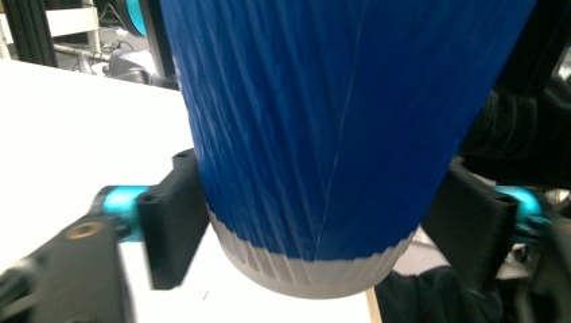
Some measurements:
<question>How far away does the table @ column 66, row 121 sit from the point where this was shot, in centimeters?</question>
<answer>About 34.3 cm.</answer>
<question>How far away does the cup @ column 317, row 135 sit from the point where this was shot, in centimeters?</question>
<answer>About 5.7 cm.</answer>
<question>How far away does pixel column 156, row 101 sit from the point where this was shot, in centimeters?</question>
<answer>About 43.4 cm.</answer>
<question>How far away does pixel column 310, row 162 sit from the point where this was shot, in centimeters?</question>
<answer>About 6.1 cm.</answer>
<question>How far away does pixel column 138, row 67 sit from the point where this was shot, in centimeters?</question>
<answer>About 170.0 cm.</answer>
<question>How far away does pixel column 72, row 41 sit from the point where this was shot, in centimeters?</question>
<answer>About 230.4 cm.</answer>
